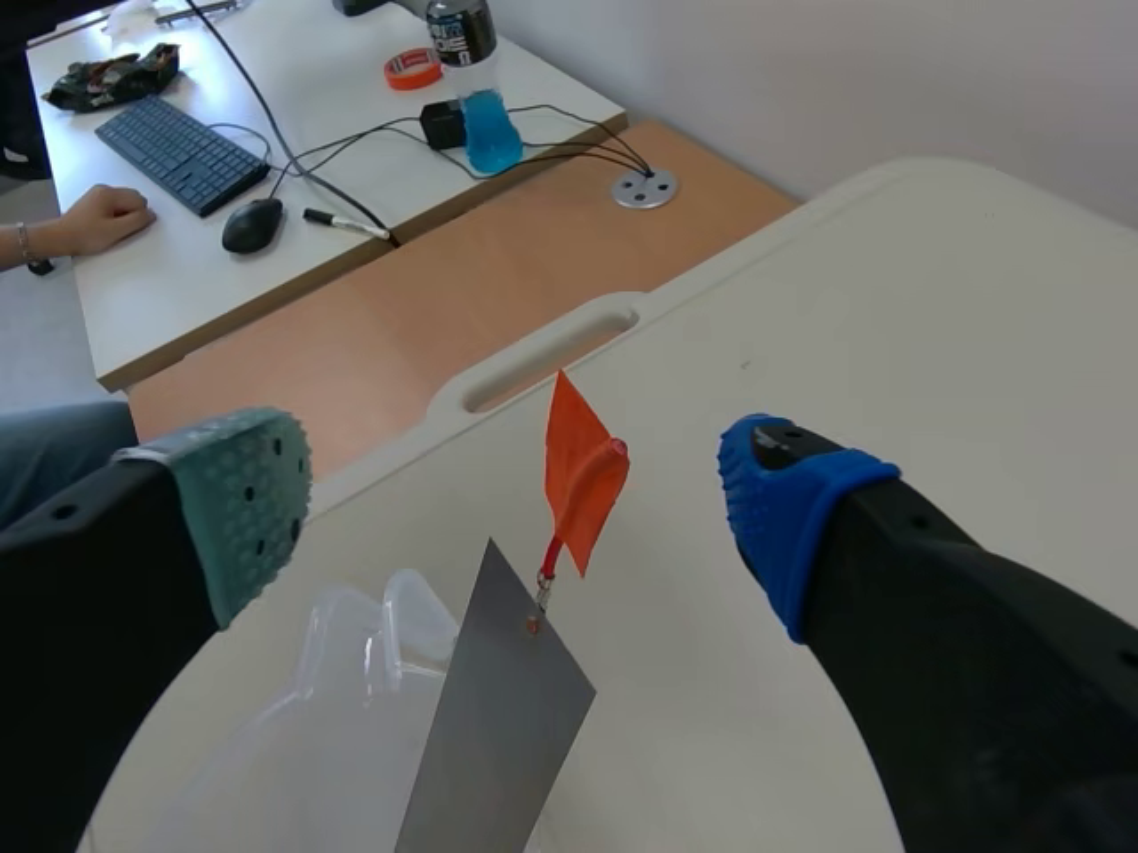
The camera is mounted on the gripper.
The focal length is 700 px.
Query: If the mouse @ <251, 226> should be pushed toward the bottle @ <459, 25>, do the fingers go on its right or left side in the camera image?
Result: left
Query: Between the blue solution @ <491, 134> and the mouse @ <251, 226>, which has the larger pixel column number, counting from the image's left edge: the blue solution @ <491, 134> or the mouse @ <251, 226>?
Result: the blue solution
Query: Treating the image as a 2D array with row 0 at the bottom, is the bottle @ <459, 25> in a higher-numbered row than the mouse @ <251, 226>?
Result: yes
